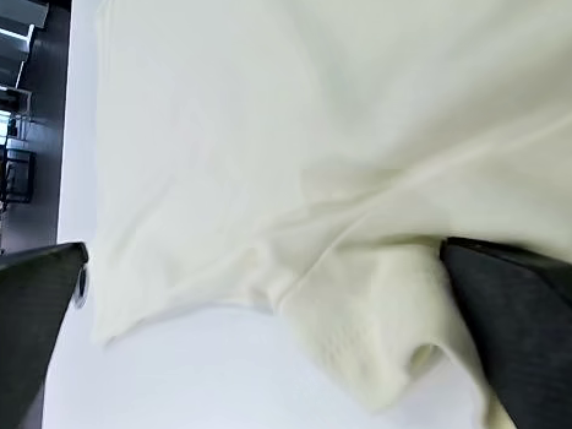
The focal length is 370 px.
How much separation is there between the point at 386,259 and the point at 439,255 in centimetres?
1.4

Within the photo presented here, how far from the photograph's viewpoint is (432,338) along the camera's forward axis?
0.265ft

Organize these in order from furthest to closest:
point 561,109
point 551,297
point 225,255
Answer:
point 225,255 → point 561,109 → point 551,297

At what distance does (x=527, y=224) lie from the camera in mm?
75

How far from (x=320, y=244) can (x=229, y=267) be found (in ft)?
0.234

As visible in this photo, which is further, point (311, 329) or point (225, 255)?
point (225, 255)

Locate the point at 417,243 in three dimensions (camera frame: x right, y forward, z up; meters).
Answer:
(0.032, 0.090, -0.007)

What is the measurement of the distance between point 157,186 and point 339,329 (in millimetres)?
206

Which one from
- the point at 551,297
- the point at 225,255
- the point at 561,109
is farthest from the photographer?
the point at 225,255

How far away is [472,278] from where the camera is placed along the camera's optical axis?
77 millimetres

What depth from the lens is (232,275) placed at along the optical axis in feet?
0.558

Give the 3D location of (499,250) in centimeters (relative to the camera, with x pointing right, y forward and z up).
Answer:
(4.3, 7.4, -0.7)

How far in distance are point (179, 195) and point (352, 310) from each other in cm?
16.5

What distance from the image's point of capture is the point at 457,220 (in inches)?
3.15

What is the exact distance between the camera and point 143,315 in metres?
0.261

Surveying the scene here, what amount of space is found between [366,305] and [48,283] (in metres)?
0.076

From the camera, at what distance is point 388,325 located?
9.1 cm

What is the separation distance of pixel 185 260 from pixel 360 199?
0.142 metres

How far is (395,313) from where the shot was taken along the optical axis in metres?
0.089

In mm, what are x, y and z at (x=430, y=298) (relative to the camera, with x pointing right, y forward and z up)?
(34, 84, -19)

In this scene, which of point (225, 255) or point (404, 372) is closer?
point (404, 372)

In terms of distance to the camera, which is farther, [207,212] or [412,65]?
[207,212]

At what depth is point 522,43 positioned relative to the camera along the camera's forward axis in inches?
3.34
